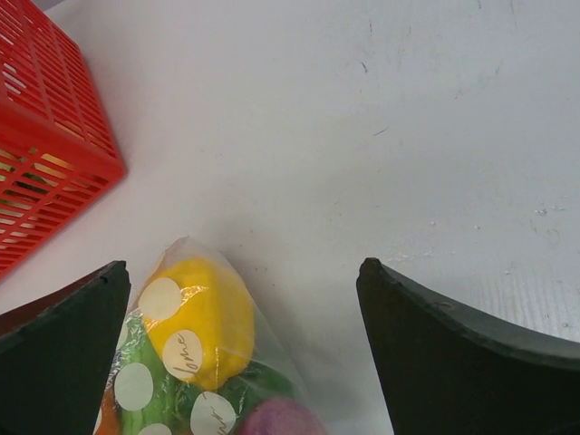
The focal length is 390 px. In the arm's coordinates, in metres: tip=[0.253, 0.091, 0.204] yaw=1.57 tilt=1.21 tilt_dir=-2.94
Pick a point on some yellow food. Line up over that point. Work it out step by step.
Yellow food: pixel (201, 314)
Spot straight below the gripper: (349, 297)
Offset right in the image ~ -0.075 m
Offset up in the image ~ -0.015 m
Image right, in the arm's axes = (cos(yaw), sin(yaw)) = (cos(1.57), sin(1.57)) = (0.001, 1.000)
Image up, in the arm's axes = (-sin(yaw), cos(yaw)) = (-1.000, 0.001)
Move = offset right * image right + offset up * image up = -0.075 * (0.001, 1.000) + (-0.015) * (-1.000, 0.001) = (0.015, -0.075) m
Goal = tip + move = (0.253, 0.091) + (0.015, -0.075) = (0.268, 0.016) m
Length of the move = sqrt(0.015**2 + (-0.075)**2) = 0.076 m
Lined up already (within 0.02 m)? 0.076 >= 0.02, so no
